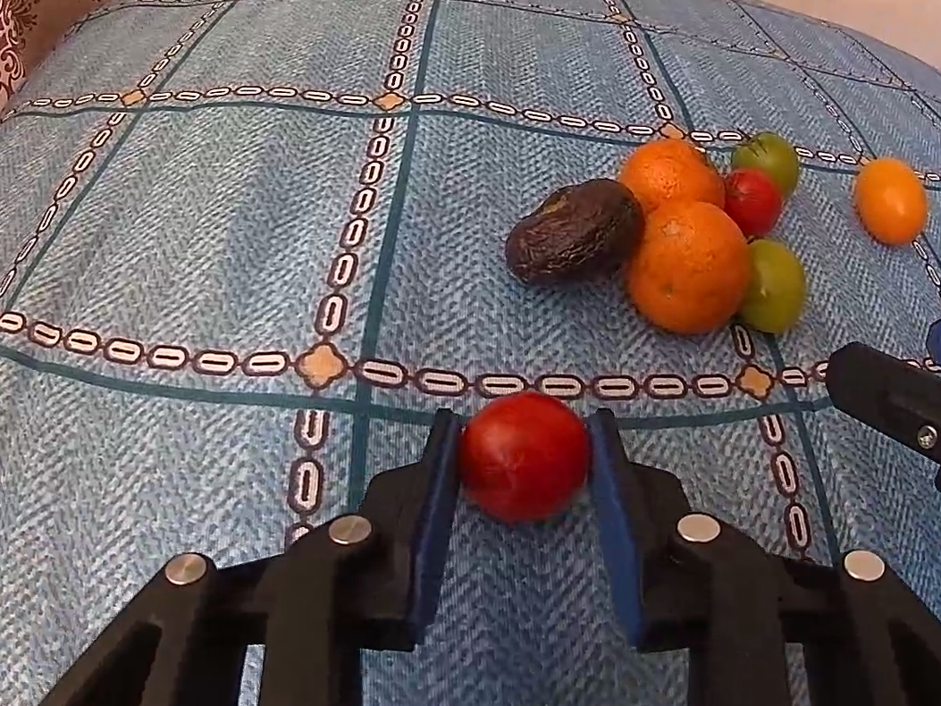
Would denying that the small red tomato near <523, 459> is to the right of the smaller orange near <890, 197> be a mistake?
no
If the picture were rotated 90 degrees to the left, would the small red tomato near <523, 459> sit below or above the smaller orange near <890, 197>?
below
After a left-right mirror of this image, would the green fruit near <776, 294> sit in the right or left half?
left
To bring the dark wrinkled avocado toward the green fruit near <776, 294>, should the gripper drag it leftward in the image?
no
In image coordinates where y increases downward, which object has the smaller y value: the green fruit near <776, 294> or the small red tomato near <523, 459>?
the green fruit
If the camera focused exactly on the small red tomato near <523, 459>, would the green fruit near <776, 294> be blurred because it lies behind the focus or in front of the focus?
behind the focus
